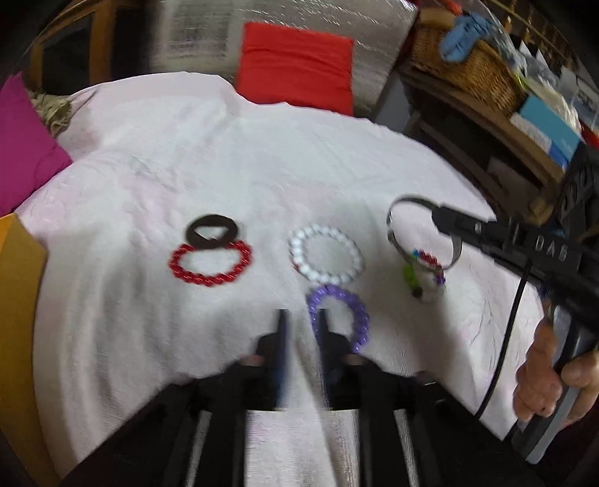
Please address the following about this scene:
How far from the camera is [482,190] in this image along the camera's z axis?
25.13 inches

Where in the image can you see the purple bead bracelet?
(337, 318)

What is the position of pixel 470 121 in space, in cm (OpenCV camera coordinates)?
(55.3, -43.6, 48.3)

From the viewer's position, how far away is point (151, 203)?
199mm

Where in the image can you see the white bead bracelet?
[326, 255]

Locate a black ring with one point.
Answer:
(212,231)

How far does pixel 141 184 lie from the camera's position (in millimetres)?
209

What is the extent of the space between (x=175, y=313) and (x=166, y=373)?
0.151 ft

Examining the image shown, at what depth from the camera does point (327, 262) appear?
206 mm

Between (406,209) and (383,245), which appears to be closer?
(383,245)

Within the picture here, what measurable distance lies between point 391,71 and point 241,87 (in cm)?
66.6

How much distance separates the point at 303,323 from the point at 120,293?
149mm

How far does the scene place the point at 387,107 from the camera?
866 mm

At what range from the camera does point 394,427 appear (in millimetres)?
45

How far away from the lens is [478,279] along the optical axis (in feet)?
0.840

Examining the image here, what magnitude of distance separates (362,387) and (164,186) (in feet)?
0.849

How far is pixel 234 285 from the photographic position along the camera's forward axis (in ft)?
0.577

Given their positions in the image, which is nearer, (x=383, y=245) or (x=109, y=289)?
(x=109, y=289)

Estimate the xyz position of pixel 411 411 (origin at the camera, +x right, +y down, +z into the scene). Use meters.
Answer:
(0.037, 0.051, 0.056)

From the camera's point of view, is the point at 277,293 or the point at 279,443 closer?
the point at 279,443

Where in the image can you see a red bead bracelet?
[210,263]
